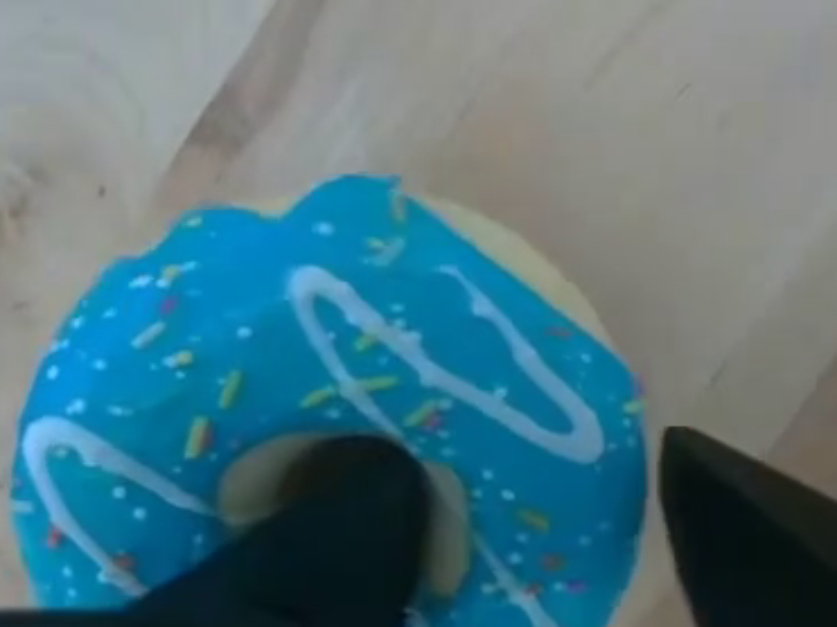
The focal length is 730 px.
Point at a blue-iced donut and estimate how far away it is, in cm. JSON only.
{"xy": [183, 409], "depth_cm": 7.8}
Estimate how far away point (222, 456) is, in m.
0.081
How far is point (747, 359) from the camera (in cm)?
11.8
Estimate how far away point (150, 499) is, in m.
0.081
